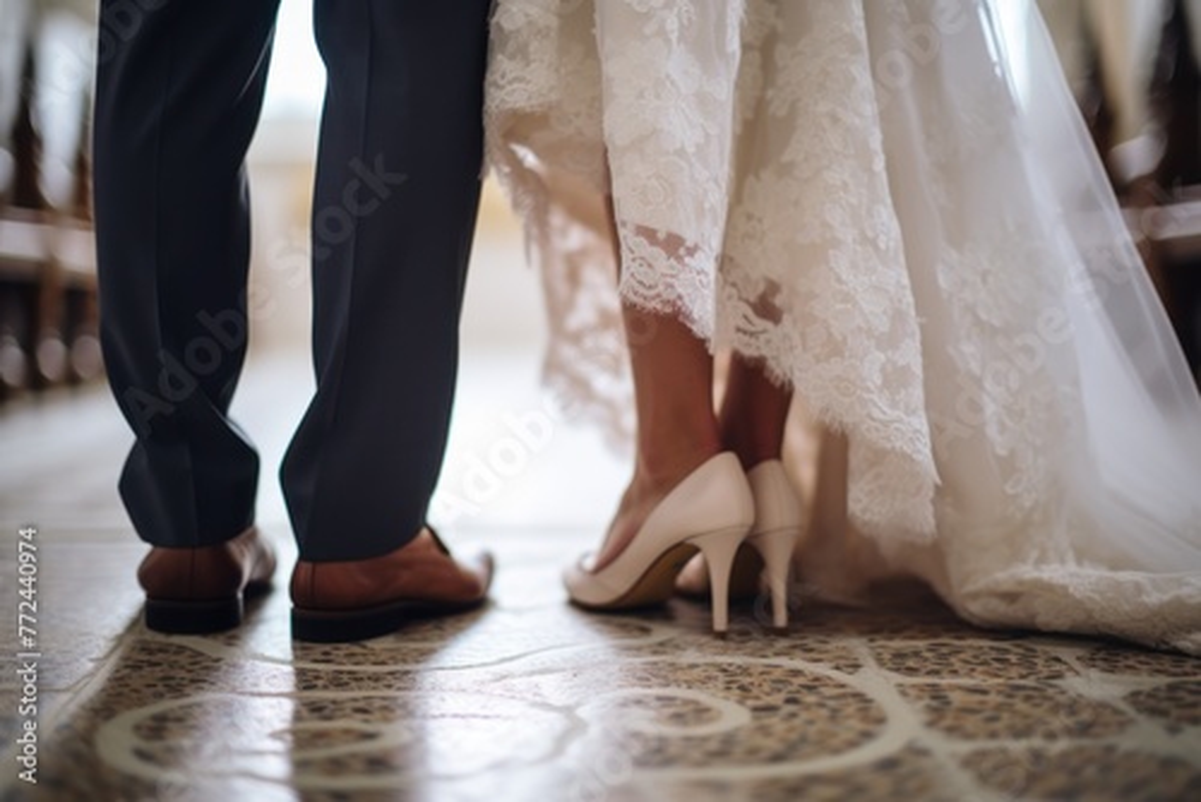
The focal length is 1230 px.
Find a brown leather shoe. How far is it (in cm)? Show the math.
Location: (385, 591)
Edges: (294, 611), (491, 567)
Apparent span = √((491 - 294)² + (611 - 567)²) = 202 px
Physical span ≈ 21.6 cm
Depth = focal length · physical span / apparent span = 1230 · 21.6 / 202 = 131.5 cm
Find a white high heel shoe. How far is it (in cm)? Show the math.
Location: (673, 543)
Edges: (589, 608), (748, 488)
Apparent span = √((748 - 589)² + (608 - 488)²) = 199 px
Physical span ≈ 21.3 cm
Depth = focal length · physical span / apparent span = 1230 · 21.3 / 199 = 131.7 cm
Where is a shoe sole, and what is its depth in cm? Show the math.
Location: (368, 620)
Edges: (294, 630), (484, 601)
Apparent span = √((484 - 294)² + (630 - 601)²) = 192 px
Physical span ≈ 20.1 cm
Depth = focal length · physical span / apparent span = 1230 · 20.1 / 192 = 128.8 cm
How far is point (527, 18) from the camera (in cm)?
120.6
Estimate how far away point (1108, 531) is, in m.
1.301
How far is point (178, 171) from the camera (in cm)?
126.8
